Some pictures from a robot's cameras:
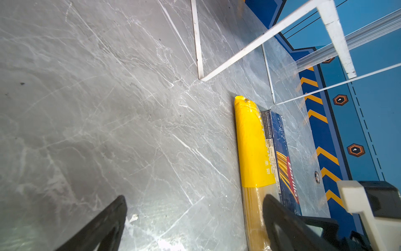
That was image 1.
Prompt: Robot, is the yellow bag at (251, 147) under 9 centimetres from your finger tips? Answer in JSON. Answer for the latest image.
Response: {"answer": false}

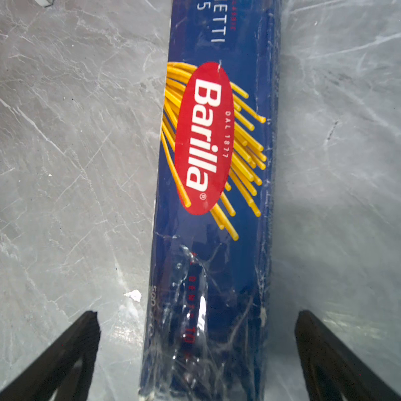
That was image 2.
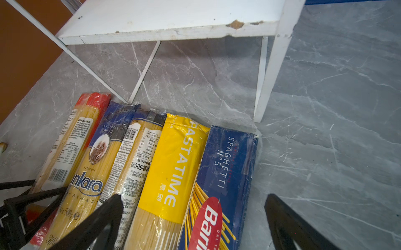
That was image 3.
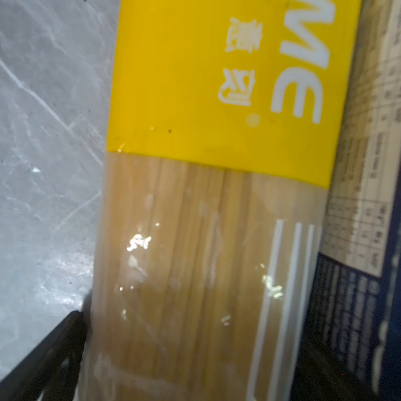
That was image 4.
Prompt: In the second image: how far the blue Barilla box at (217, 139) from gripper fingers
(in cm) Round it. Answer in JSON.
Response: {"answer_cm": 8}

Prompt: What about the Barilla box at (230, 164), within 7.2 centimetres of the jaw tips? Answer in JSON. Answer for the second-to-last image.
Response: {"answer": false}

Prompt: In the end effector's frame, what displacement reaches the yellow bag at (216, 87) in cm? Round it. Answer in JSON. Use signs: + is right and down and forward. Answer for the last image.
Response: {"right_cm": 1, "down_cm": -8, "forward_cm": 1}

